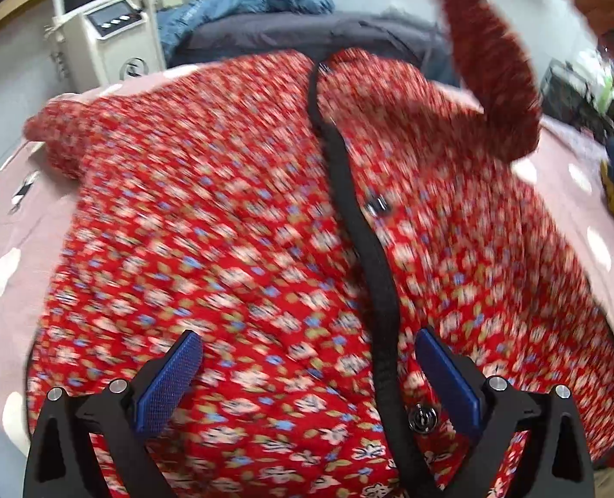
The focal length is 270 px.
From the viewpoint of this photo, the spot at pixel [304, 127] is ten inches away.
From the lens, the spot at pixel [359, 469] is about four inches away.
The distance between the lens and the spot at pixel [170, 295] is five inches.
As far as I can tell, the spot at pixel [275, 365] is five inches from the camera.
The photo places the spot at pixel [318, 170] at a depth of eight inches.
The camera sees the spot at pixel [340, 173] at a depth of seven inches.
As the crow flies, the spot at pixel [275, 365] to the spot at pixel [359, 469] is three inches.
